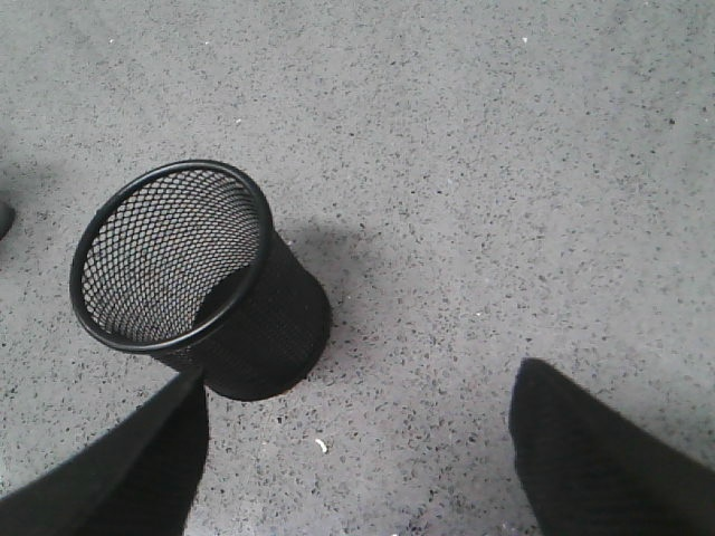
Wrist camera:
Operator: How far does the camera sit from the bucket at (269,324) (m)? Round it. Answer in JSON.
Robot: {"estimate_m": 0.23}
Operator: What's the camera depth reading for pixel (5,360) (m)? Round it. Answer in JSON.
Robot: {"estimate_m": 0.33}
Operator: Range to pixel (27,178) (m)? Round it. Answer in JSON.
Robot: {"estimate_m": 0.41}
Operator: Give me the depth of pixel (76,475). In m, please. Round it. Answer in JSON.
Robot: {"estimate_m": 0.08}
